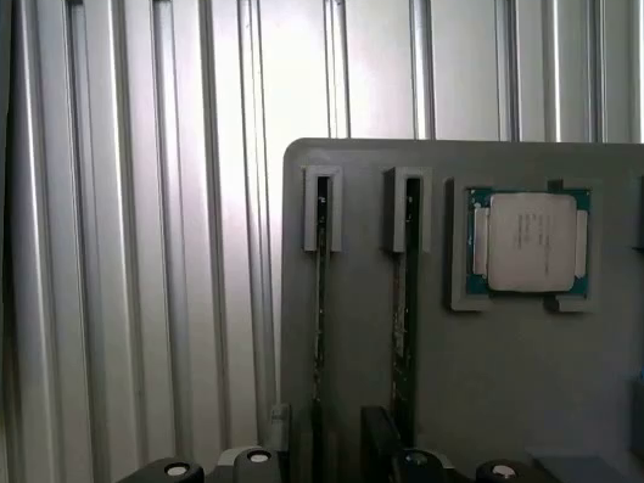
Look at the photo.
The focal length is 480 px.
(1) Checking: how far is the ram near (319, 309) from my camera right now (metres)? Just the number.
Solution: 0.21
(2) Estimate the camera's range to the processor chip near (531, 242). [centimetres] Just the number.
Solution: 20
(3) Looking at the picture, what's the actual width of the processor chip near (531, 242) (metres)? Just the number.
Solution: 0.04
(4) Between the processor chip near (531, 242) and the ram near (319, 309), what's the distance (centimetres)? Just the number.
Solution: 9
